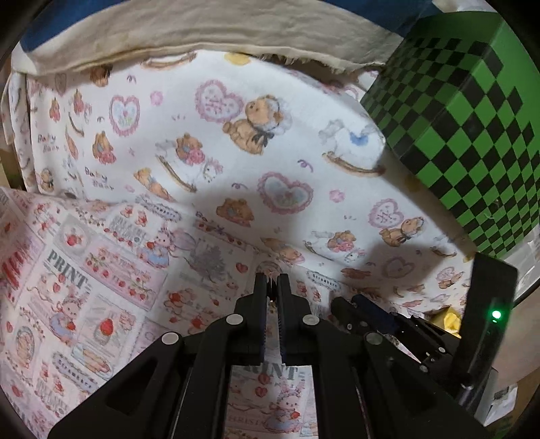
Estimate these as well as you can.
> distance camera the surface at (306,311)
8.7cm
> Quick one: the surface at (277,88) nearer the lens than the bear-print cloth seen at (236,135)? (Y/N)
Y
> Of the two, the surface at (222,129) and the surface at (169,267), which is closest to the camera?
the surface at (222,129)
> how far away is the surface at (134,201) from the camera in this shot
16.6cm
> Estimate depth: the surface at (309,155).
11.4cm
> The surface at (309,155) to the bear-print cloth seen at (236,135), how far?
4.4cm
